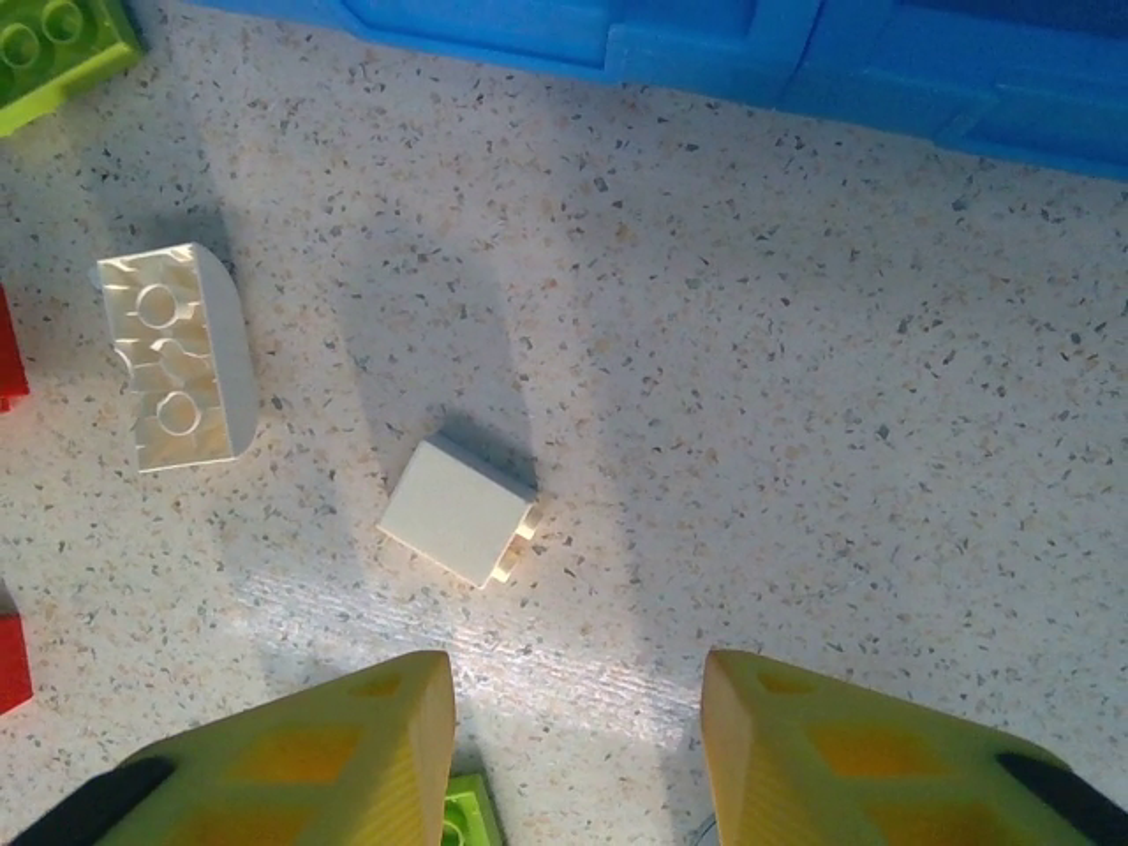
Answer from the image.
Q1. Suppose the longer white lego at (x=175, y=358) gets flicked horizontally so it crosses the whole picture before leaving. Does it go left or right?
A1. right

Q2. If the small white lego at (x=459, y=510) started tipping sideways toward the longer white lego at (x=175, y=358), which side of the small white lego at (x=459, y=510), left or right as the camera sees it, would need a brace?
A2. left

